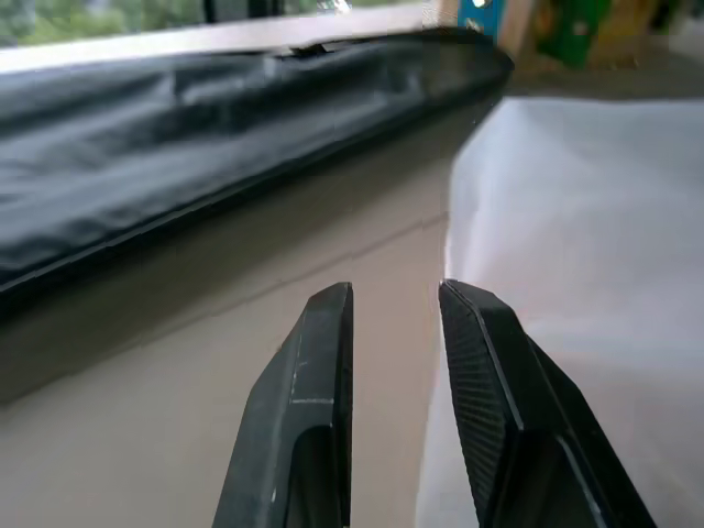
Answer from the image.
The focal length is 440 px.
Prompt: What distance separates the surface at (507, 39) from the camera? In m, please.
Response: Its depth is about 0.413 meters.

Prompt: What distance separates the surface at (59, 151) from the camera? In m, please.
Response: That's 0.247 meters.

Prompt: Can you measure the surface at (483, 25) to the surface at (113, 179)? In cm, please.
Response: My estimate is 37.9 centimeters.

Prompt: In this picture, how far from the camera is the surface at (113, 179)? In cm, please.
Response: I'd say 23.3 centimeters.

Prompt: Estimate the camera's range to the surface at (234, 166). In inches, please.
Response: About 10.0 inches.

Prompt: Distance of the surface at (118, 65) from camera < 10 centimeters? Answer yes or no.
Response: No.

